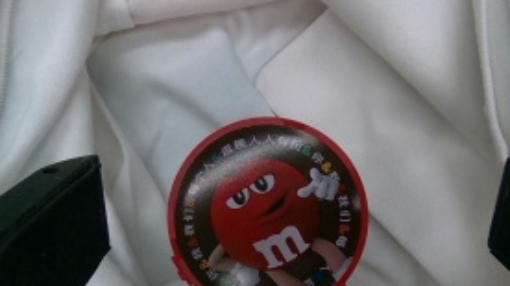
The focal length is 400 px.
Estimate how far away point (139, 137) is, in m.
0.210
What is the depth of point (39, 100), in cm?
16.0
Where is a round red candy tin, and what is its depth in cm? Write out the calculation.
Position in the image: (268, 203)
Endpoints: (169, 218), (366, 218)
Size in pixels = 366 - 169 = 197 px
Physical size ≈ 6.3 cm
Distance = focal length * physical size / size in pixels = 400 * 6.3 / 197 = 12.8 cm
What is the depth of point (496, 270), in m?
0.164
